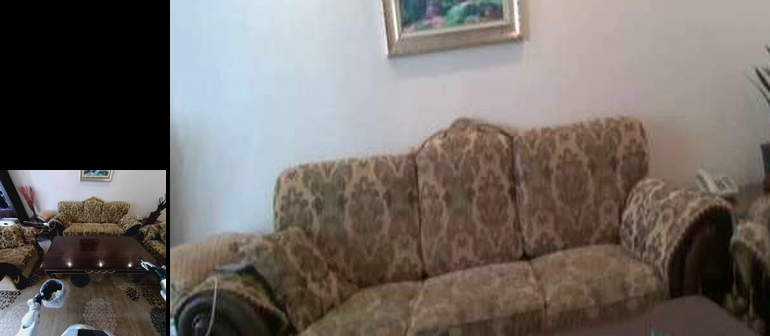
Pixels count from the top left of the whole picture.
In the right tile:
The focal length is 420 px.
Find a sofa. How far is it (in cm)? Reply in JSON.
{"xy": [482, 247], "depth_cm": 227.5}
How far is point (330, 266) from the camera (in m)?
2.09
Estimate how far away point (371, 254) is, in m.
2.22
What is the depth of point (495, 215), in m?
2.30
